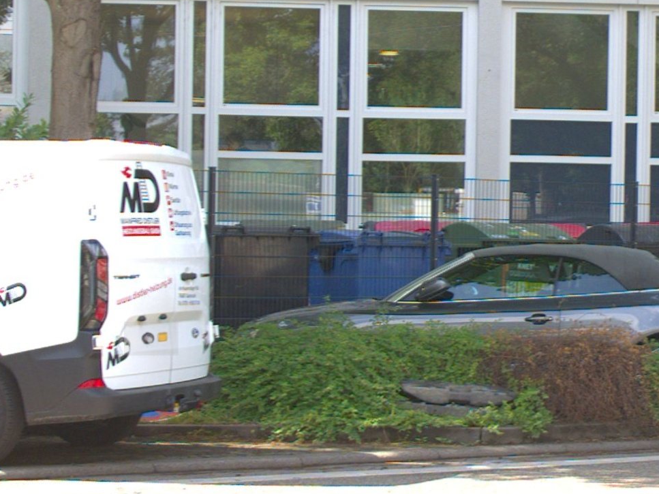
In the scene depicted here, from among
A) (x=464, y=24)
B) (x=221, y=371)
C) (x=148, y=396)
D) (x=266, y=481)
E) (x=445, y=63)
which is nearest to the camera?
(x=266, y=481)

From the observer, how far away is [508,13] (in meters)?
29.3

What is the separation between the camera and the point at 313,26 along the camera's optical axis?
34268mm

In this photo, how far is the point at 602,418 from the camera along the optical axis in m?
15.7

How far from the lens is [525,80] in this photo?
29402mm

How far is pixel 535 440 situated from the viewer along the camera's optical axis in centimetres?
1526

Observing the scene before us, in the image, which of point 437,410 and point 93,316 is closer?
point 93,316

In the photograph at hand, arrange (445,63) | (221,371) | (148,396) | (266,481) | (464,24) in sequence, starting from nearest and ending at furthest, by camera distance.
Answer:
(266,481), (148,396), (221,371), (464,24), (445,63)

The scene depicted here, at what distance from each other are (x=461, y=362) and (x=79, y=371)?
3.85m

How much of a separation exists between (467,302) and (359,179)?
11.6 meters

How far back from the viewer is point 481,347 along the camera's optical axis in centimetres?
1645

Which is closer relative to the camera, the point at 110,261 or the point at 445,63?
the point at 110,261

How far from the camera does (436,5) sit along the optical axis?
29.3 metres

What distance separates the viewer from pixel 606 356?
16.3 metres

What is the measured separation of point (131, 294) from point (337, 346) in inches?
110

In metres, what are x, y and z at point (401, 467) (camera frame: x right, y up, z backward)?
(0.42, -1.28, -13.67)

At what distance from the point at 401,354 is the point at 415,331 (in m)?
0.26

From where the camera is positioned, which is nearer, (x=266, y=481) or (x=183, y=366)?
(x=266, y=481)

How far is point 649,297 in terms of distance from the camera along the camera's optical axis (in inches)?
698

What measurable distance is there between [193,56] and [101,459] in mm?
20861

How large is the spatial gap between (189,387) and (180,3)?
618 inches

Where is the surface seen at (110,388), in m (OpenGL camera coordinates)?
(-1.25, -0.80, -13.38)

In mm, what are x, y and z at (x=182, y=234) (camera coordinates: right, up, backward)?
(-890, 79, -14188)
